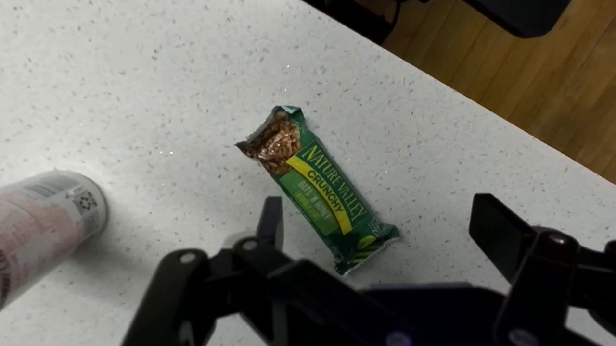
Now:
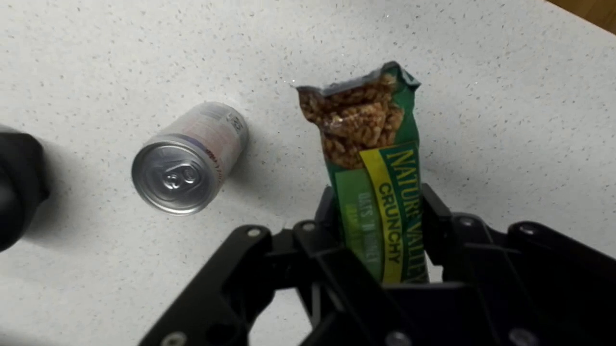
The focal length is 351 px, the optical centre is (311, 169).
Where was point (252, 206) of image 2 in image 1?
[112, 305]
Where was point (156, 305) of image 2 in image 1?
out of view
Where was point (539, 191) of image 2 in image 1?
hidden
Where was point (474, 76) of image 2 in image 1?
[383, 165]
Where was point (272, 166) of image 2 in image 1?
[141, 254]
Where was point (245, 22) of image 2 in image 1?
[113, 80]
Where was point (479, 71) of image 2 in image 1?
[388, 160]
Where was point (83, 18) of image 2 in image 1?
out of view
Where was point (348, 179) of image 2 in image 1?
moved
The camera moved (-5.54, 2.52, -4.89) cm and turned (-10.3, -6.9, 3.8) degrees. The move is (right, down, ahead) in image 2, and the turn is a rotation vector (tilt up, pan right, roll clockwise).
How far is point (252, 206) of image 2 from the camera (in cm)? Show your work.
Match in image 1: (112, 305)
Lens distortion: small
With the camera's turn undone = (112, 305) rotated by (10.3, 6.9, -3.8) degrees = (179, 241)
Disparity in x = 179 - 252 = -73 px
Pixels from centre = 179 - 311 = -132 px
Depth = (focal length × move right - pixels from centre × move ahead) / disparity = (351 × (-5.54) - (-132) × (-4.89)) / (-73) = (-1944.54 - 645.48) / (-73) = -2590.02 / (-73) = 35.5 cm
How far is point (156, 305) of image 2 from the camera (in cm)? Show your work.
Match in image 1: out of view, so can't triangulate
Estimated depth ≈ 40.9 cm
